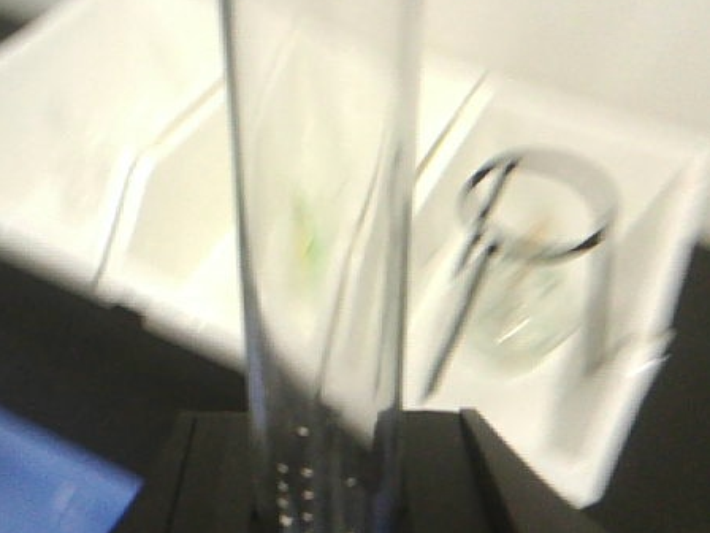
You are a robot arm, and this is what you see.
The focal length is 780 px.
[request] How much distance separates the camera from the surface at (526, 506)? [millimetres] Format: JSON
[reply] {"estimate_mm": 85}
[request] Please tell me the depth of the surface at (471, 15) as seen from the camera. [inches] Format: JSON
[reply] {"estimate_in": 22.4}
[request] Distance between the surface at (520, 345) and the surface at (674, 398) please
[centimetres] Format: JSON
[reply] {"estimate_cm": 11.5}
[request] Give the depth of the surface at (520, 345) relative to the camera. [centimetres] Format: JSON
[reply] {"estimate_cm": 48.4}
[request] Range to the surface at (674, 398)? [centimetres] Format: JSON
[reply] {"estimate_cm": 51.8}
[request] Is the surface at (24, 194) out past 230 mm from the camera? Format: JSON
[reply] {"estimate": true}
